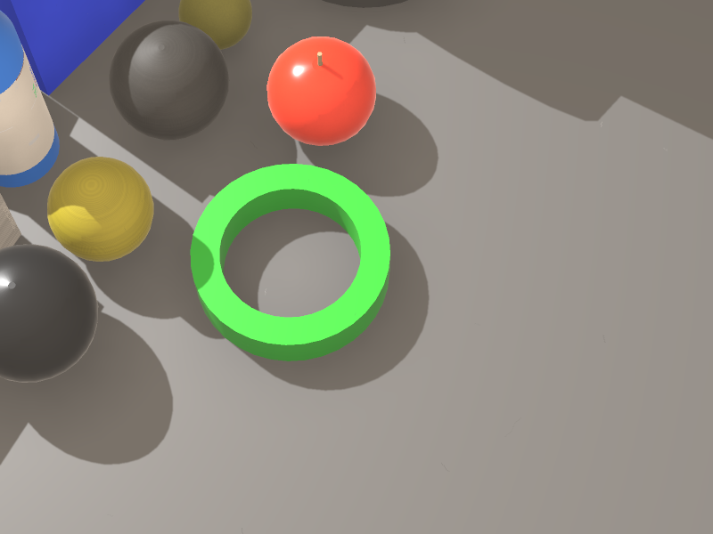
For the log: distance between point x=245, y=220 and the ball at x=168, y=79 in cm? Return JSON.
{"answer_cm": 8.8}

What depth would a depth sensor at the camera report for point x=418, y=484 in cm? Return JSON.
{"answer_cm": 71.5}

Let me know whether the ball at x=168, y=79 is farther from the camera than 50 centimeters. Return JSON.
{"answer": true}

